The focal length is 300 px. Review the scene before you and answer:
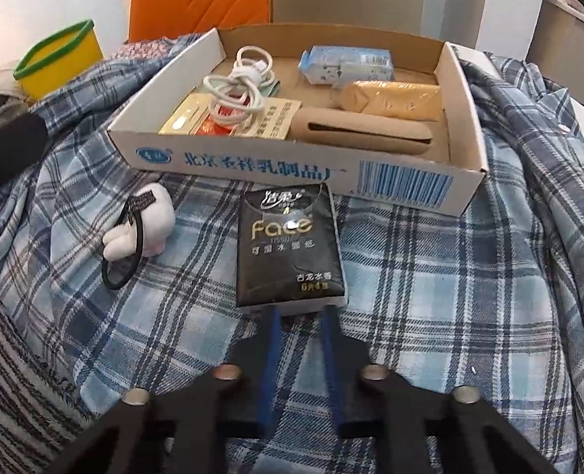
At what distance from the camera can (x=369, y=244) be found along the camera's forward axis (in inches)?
6.15

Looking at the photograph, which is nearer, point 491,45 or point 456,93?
point 456,93

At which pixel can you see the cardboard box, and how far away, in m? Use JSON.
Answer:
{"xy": [300, 170], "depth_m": 0.162}

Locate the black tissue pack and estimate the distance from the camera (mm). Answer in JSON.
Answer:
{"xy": [290, 246], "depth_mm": 134}

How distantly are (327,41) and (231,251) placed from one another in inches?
8.93

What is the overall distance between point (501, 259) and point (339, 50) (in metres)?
0.21

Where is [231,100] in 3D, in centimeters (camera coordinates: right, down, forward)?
(-3.5, -7.9, 16.1)

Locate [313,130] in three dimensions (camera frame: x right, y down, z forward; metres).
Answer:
(0.010, -0.053, 0.142)

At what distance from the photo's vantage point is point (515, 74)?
24.0 cm

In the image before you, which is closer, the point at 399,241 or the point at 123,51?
the point at 399,241

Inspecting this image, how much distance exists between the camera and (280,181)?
0.579 feet

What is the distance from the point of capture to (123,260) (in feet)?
0.54

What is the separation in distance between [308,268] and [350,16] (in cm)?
97.2

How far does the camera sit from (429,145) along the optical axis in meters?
0.14

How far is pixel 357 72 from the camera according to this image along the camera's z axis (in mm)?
221

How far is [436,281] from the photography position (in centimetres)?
14.1

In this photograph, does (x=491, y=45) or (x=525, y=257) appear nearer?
(x=525, y=257)

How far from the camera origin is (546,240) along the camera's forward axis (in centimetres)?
13.6

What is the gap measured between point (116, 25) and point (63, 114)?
2949mm
